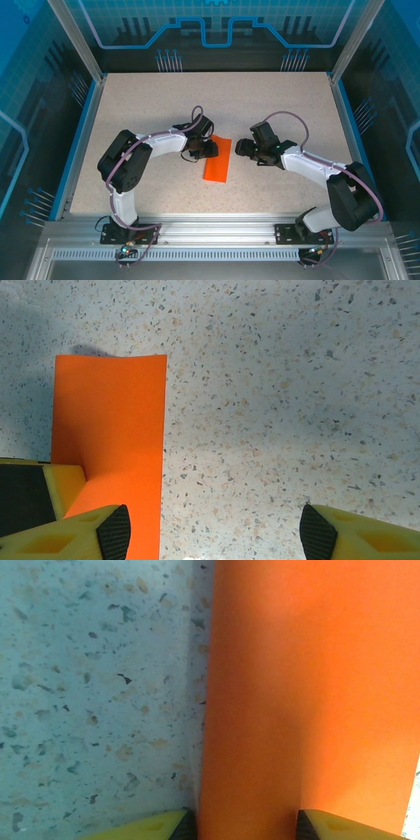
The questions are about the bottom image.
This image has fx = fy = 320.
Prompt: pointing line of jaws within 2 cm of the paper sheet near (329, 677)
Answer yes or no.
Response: No.

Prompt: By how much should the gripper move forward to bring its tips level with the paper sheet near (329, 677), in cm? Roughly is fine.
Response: 2 cm.

